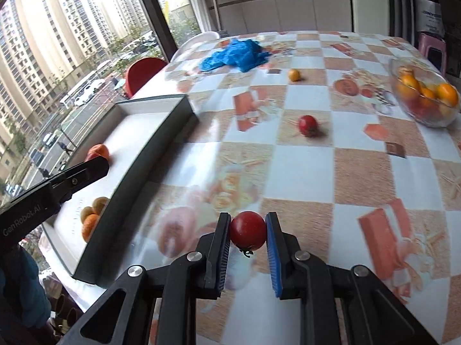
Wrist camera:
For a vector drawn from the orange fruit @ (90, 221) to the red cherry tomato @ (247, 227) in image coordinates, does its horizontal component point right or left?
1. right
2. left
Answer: 1
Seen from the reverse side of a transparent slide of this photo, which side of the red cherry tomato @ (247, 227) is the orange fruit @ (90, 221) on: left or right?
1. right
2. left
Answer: 1
